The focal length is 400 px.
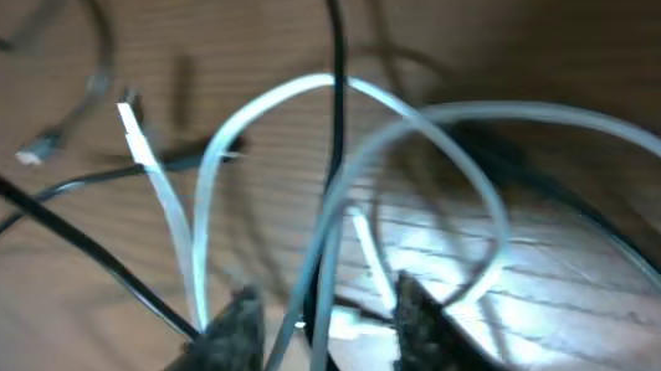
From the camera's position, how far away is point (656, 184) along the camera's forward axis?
9.8 centimetres

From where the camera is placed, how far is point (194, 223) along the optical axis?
16.9 cm

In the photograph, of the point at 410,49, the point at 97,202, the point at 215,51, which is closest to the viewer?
the point at 410,49

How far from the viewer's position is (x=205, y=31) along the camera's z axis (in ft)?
0.479

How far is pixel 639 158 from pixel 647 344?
0.049 metres

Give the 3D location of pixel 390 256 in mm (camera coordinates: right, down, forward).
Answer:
(20, 23, 133)

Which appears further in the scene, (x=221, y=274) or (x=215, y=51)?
(x=221, y=274)

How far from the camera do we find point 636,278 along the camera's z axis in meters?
0.104

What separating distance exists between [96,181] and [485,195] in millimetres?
176

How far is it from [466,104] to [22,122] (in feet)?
0.741

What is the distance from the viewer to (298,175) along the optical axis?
0.465ft

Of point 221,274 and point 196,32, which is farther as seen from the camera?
point 221,274

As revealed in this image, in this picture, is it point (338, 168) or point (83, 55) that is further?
point (83, 55)

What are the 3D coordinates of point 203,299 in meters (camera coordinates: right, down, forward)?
(-0.056, 0.050, 0.176)

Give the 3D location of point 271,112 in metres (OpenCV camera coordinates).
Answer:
(-0.021, -0.026, 0.141)

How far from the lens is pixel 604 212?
0.341ft

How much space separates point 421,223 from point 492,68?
4.9cm

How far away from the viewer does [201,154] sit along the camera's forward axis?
159 millimetres

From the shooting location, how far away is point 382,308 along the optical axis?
0.453 ft

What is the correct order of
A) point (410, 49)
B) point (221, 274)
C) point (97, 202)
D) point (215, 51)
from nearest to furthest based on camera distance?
point (410, 49), point (215, 51), point (221, 274), point (97, 202)

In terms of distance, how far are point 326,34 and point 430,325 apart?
0.092m

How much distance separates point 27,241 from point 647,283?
0.956ft

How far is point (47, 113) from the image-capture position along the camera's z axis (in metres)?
0.198
